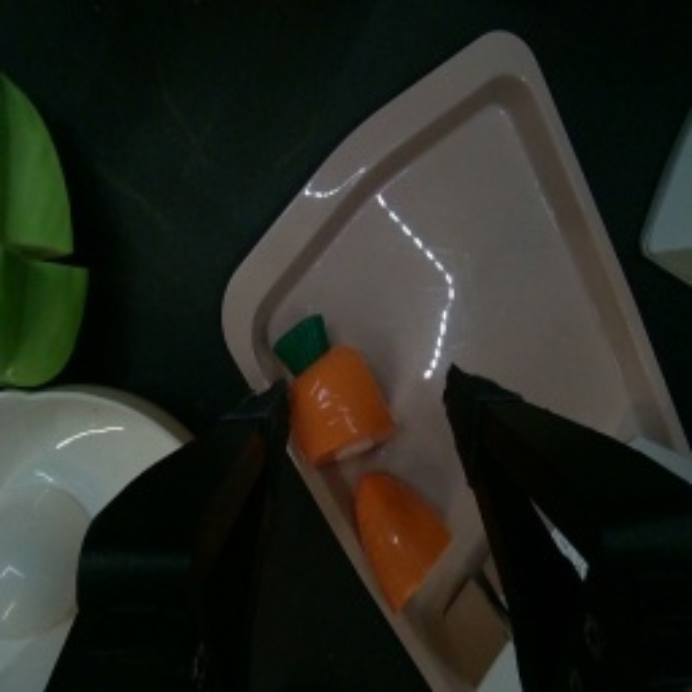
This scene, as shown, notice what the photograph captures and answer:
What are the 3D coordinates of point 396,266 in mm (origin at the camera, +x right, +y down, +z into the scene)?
(21, -25, 185)

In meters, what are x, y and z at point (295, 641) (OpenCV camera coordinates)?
(-0.024, 0.103, 0.194)

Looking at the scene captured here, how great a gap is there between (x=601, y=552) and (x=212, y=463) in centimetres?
7.5

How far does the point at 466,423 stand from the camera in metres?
0.128

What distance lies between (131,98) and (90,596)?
14.6 centimetres

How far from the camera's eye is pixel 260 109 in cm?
17.2

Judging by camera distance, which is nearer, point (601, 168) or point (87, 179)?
point (87, 179)

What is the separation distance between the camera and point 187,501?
7.9 centimetres

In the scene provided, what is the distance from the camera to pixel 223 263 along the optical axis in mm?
174

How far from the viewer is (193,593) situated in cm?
7.1

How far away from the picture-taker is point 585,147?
19.5cm

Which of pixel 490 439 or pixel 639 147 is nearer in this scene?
pixel 490 439

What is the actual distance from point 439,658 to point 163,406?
15.2 centimetres

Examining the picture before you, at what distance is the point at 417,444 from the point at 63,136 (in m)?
0.173

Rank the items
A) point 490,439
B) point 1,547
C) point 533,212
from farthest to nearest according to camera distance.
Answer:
point 533,212 → point 1,547 → point 490,439

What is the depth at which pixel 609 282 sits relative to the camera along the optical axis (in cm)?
18.6

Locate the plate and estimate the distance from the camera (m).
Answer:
(514, 217), 0.191 m

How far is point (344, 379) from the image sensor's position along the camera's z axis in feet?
0.517
